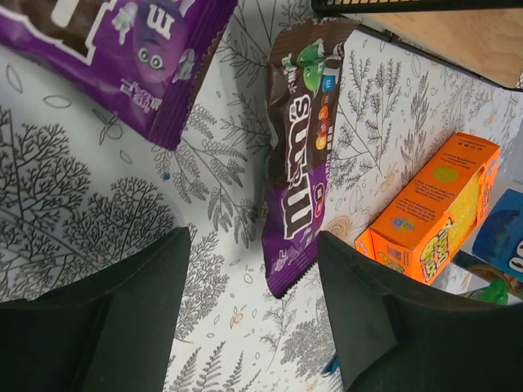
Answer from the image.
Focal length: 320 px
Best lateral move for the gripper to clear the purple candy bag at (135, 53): right.
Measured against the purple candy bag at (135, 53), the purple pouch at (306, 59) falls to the right in the image.
